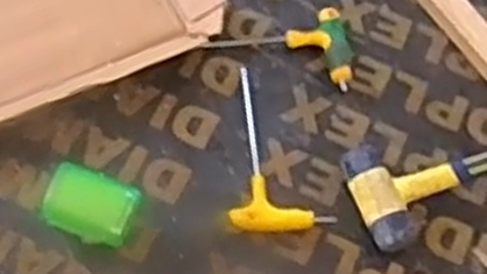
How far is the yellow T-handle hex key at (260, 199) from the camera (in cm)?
68.4
